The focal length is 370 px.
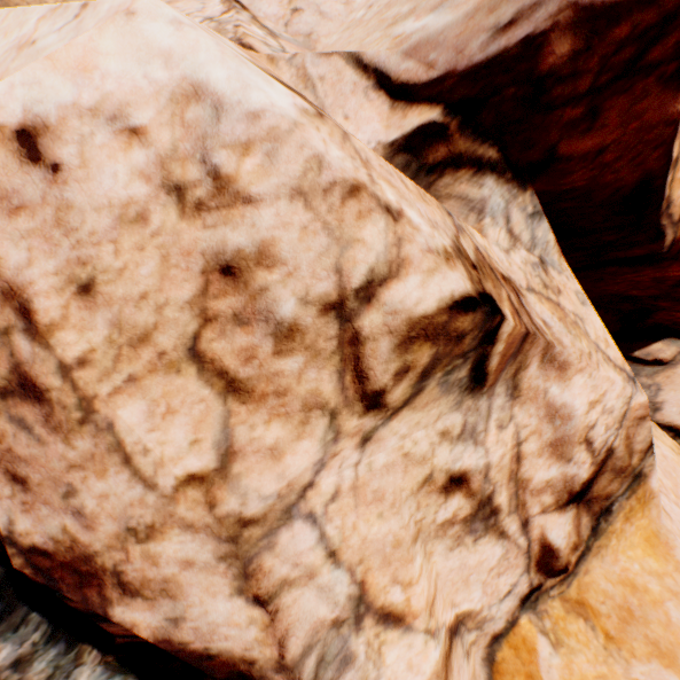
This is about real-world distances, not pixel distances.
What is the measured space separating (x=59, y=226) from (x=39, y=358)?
119cm

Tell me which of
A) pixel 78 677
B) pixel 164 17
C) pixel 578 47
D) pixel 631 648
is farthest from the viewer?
pixel 78 677

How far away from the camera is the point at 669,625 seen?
17.1ft

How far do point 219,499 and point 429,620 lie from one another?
312 centimetres

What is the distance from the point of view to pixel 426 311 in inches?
142

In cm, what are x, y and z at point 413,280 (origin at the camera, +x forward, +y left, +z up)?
(356, -72, 58)

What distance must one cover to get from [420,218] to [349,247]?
910 millimetres

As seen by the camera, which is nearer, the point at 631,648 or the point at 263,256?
the point at 263,256

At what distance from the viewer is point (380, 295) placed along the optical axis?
3547mm

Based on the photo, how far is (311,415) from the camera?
365 cm

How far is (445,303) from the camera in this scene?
11.9 ft

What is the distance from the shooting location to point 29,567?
4.14 metres

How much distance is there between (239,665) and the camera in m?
3.95

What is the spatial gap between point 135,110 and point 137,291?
5.02ft

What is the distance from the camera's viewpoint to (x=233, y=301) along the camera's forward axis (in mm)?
3422

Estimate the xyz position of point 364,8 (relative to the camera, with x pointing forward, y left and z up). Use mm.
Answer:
(7040, -463, 6218)

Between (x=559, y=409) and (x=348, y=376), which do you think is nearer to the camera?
(x=348, y=376)

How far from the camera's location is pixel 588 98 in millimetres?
4732

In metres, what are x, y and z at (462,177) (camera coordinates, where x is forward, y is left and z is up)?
(5.23, -1.75, 2.31)

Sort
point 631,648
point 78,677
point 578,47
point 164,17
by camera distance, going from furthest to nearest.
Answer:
point 78,677
point 631,648
point 578,47
point 164,17

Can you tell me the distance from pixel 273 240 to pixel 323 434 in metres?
1.94

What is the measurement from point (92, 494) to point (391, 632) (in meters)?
3.73

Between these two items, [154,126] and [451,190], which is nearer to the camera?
[154,126]
